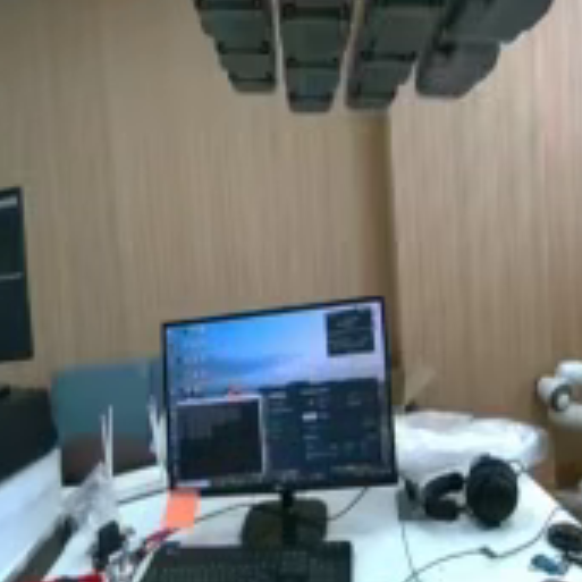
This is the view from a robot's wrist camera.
Of the spot at x=209, y=59 and the monitor at pixel x=280, y=399, the more distant from the viewpoint is the spot at x=209, y=59.
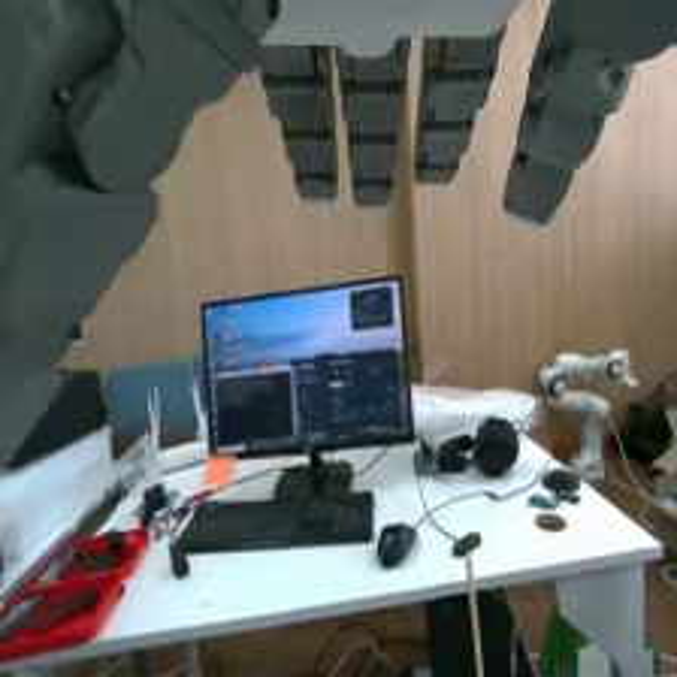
Of the monitor at pixel x=309, y=340 and the white table at pixel x=497, y=560, the more distant from the viewpoint is the monitor.
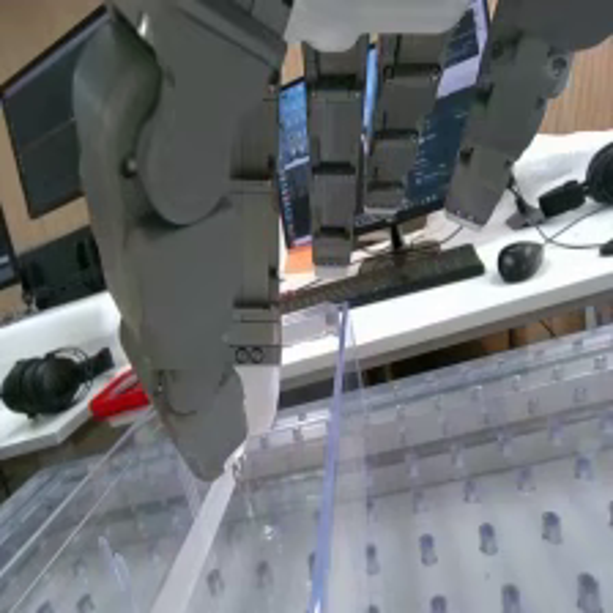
Of the spot at x=545, y=409 and the spot at x=34, y=138, the more distant from the viewpoint is the spot at x=34, y=138.
